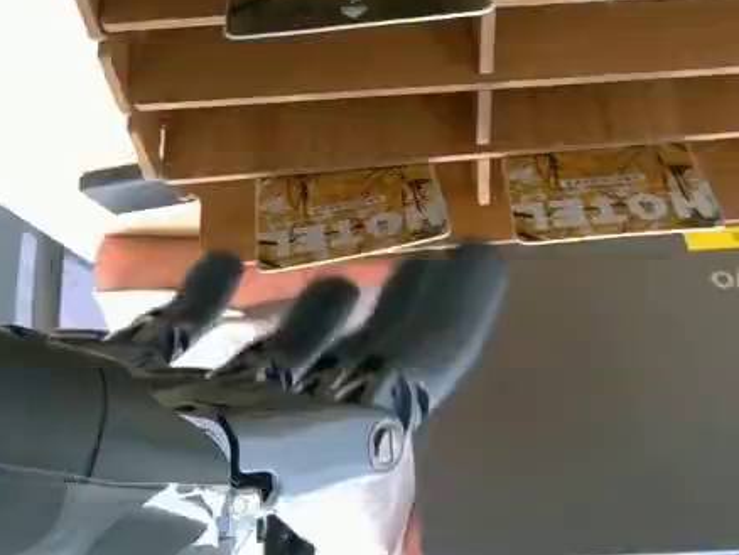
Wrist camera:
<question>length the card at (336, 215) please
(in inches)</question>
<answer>2.2 inches</answer>
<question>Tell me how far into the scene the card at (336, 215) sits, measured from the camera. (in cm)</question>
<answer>21.3 centimetres</answer>
